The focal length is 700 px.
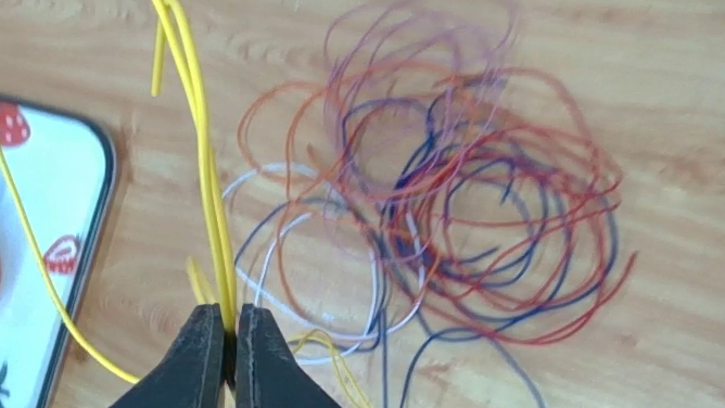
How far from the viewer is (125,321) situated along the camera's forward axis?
0.50 meters

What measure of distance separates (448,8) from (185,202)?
0.22 metres

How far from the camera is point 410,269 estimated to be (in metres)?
0.46

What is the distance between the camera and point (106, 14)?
54.3cm

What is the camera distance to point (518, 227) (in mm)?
451

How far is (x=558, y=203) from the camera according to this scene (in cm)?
44.8

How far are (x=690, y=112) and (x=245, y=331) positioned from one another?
0.39 metres

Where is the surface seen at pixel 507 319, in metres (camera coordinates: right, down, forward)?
(0.085, 0.070, 0.444)

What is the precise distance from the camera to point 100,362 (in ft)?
1.64

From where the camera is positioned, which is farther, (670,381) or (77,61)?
(77,61)

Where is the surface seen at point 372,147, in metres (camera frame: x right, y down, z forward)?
(0.005, -0.038, 0.479)

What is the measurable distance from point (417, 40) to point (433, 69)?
2.4cm

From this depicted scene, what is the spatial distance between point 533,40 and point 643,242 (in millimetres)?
139

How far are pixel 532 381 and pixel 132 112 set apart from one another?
340mm

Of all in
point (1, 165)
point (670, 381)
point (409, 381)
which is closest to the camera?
point (670, 381)

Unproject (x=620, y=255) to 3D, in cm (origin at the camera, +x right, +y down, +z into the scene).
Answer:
(14.5, 3.1, 43.8)

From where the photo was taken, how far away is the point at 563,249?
444 millimetres

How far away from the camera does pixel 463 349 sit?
447 mm

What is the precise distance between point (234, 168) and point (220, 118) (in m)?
0.04

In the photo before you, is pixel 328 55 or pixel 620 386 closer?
pixel 620 386

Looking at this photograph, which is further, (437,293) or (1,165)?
(1,165)

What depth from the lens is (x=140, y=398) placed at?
0.09 meters

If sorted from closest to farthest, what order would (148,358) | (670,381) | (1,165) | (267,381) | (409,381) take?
(267,381) < (670,381) < (409,381) < (148,358) < (1,165)
